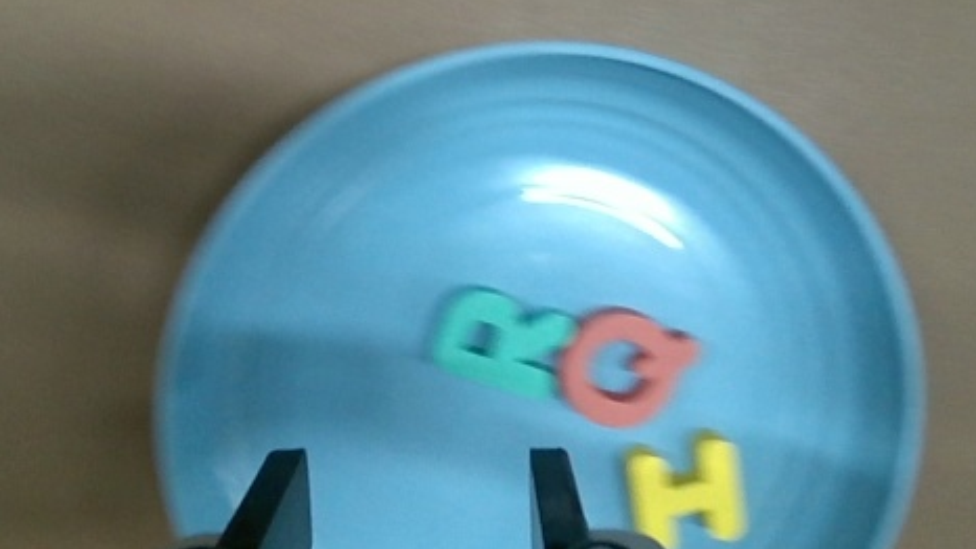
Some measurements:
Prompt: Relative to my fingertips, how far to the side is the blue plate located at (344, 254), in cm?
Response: 2 cm to the left or so.

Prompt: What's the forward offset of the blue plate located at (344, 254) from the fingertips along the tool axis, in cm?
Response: Around 6 cm to go.

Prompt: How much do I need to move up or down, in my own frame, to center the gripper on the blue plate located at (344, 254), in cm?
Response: Around 4 cm up, I think.

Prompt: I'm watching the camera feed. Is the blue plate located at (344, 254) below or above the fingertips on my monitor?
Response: The blue plate located at (344, 254) appears above the fingertips in the frame.

